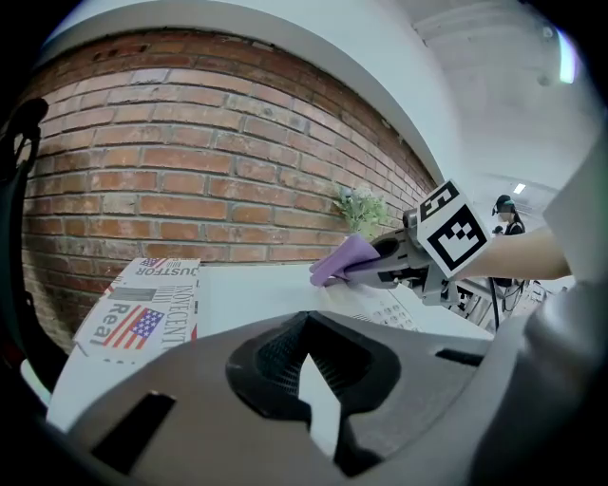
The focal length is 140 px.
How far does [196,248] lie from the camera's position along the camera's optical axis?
0.329 m

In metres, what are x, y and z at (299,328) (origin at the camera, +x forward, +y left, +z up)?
(0.092, 0.004, -0.061)

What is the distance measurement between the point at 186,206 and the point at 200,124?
20.9cm

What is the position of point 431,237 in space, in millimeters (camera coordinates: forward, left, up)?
(111, -121, 5)

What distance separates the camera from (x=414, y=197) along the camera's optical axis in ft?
2.819

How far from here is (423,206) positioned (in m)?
0.150

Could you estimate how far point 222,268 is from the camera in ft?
1.203

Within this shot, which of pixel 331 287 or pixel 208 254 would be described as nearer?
pixel 331 287

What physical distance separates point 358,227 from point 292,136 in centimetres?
35.7

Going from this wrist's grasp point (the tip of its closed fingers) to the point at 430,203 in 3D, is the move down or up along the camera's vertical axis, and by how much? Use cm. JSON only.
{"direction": "up", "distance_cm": 9.9}

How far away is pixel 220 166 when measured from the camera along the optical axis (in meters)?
0.305

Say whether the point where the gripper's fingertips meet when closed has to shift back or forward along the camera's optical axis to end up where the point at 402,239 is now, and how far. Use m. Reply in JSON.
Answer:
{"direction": "forward", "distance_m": 0.075}

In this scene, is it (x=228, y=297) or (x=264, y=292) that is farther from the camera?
(x=264, y=292)

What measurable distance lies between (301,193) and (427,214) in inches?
14.30

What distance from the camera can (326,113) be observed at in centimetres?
39.0

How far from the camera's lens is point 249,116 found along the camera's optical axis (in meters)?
0.294

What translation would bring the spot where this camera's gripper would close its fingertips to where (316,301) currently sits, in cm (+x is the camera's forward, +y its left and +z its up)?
(20.3, -1.8, -8.1)

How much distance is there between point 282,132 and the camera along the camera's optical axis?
351 millimetres

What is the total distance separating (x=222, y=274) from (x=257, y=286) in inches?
4.02

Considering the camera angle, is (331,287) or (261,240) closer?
(331,287)

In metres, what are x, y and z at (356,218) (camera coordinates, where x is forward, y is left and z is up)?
(0.467, -0.174, 0.081)

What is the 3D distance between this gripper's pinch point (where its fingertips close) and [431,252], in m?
0.126

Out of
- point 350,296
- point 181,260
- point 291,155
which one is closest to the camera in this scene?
point 350,296

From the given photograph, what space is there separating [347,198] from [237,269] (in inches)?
16.52

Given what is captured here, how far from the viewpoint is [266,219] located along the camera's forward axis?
407mm

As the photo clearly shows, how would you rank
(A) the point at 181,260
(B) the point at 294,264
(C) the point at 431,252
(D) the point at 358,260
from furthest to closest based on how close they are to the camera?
(B) the point at 294,264 → (A) the point at 181,260 → (D) the point at 358,260 → (C) the point at 431,252

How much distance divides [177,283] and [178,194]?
218 mm
